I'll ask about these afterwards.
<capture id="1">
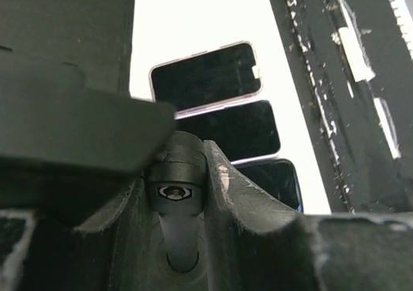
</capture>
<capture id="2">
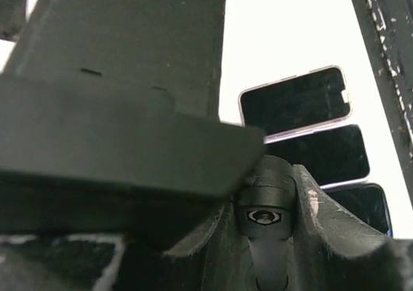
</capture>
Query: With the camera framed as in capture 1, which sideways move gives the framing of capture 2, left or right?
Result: left
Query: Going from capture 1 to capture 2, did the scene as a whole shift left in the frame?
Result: no
